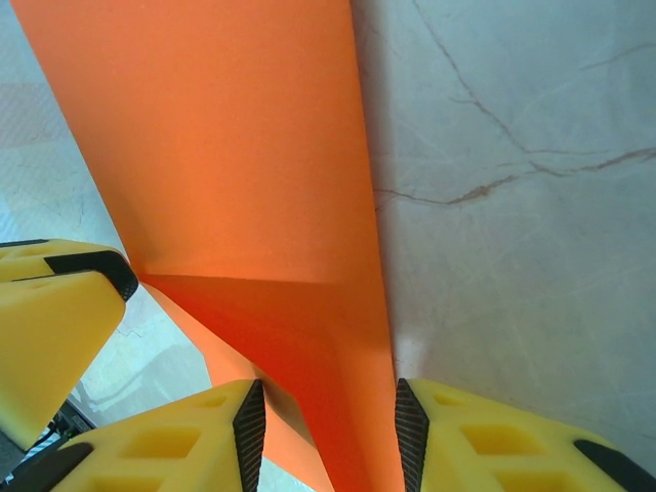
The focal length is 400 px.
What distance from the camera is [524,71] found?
60mm

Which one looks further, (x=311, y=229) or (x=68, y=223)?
(x=68, y=223)

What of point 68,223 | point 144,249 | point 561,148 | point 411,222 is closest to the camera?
point 561,148

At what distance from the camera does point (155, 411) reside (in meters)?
0.073

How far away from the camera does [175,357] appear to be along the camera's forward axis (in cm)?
19.2

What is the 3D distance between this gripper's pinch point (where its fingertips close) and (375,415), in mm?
17

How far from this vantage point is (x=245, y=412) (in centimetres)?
7.6

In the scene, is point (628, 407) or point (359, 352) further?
point (359, 352)

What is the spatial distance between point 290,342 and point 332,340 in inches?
0.54

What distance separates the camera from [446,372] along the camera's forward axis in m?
0.091

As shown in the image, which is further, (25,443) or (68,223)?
(68,223)

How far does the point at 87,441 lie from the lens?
6.3 centimetres

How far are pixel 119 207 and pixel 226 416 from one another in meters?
0.087

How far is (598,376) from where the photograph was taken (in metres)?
0.070

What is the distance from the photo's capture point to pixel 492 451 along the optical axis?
7.0 cm

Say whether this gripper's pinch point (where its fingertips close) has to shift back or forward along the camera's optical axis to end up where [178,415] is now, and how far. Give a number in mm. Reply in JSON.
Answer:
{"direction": "back", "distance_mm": 21}

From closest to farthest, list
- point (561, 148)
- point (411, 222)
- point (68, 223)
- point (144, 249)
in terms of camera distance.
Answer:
point (561, 148), point (411, 222), point (144, 249), point (68, 223)

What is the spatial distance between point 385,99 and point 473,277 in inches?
1.49

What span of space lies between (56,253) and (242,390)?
0.085 meters

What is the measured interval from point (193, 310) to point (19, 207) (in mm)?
235

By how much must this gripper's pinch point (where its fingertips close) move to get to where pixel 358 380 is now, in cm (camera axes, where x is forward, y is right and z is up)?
(0.9, 0.7, 0.1)

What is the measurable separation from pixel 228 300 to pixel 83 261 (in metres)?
0.050

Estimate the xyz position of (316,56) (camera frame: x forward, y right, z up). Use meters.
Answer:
(0.077, -0.001, 0.037)

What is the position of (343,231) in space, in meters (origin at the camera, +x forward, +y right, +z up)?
(0.088, 0.005, 0.004)

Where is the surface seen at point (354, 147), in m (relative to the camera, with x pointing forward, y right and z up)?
(0.081, 0.006, 0.020)

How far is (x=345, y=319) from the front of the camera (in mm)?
97

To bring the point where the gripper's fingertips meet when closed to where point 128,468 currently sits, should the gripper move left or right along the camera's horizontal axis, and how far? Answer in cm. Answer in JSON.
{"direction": "left", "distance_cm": 2.9}
